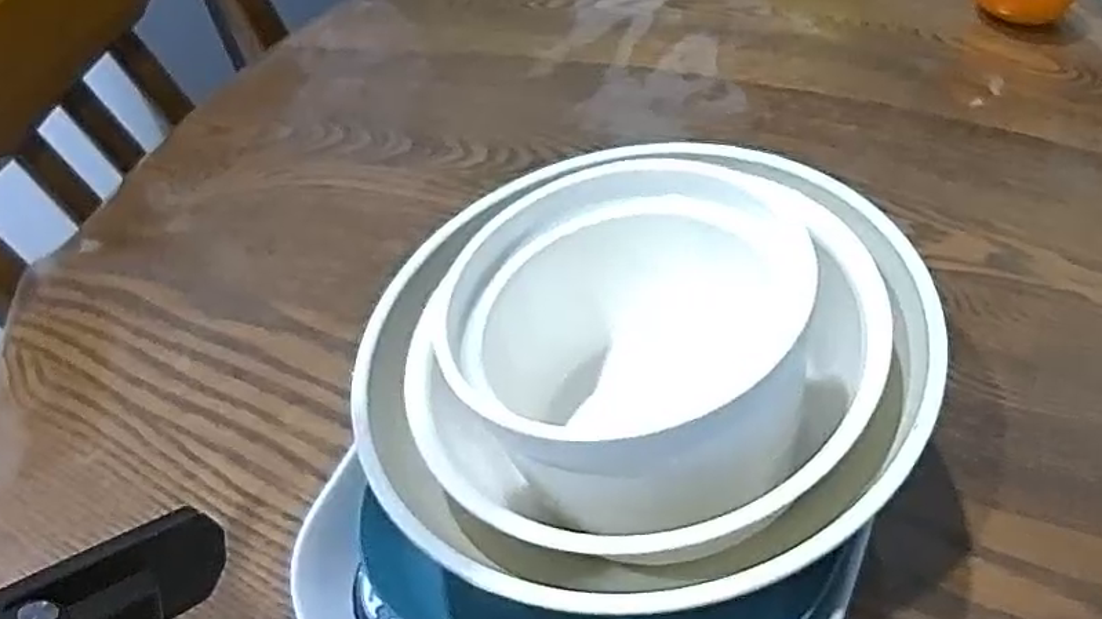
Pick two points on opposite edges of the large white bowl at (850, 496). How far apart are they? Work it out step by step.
Actual span: about 13.9 cm
Edges: (353, 379), (945, 379)
Apparent span = 945 - 353 = 592 px
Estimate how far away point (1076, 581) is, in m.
0.214
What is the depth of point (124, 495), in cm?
27.9
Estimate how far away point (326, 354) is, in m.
0.308
